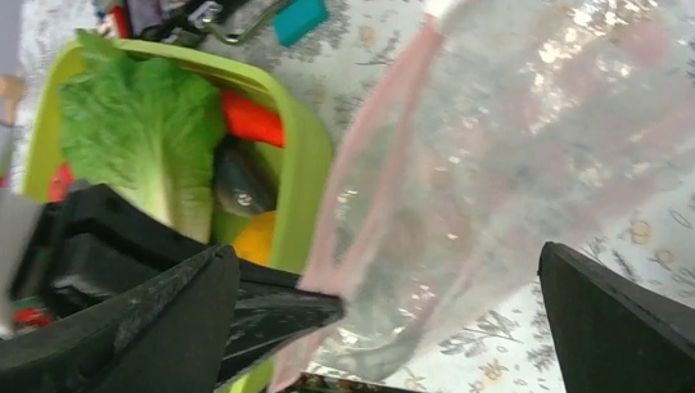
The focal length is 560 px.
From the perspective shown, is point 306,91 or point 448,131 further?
point 306,91

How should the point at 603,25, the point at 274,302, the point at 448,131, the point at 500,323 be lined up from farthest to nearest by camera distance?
1. the point at 448,131
2. the point at 500,323
3. the point at 603,25
4. the point at 274,302

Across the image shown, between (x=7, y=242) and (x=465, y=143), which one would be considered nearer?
(x=7, y=242)

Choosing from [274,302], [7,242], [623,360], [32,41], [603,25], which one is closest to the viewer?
[623,360]

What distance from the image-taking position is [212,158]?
0.462 metres

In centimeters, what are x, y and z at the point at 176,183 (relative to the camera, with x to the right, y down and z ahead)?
(-12.7, -1.0, 42.8)

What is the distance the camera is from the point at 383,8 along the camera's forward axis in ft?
1.410

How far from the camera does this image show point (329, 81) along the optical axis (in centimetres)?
45.8

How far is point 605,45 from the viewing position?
0.329 m

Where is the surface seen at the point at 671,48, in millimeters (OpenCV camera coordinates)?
(189, -86, 307)

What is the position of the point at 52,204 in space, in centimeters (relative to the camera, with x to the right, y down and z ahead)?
(-12.3, 0.3, 24.1)

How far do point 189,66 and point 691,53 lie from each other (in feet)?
1.198

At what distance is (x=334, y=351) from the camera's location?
43.9cm

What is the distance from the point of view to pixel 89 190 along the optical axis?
240mm

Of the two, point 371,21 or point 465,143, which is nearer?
point 465,143

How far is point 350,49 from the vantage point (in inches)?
17.61

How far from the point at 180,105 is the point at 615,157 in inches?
12.36

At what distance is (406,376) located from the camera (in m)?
0.400

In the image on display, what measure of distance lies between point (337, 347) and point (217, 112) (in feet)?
0.693

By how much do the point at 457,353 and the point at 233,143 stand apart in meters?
0.257

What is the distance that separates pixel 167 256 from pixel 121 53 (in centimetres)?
32.3

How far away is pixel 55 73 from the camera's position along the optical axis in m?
0.565

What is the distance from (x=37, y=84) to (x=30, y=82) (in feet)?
0.073
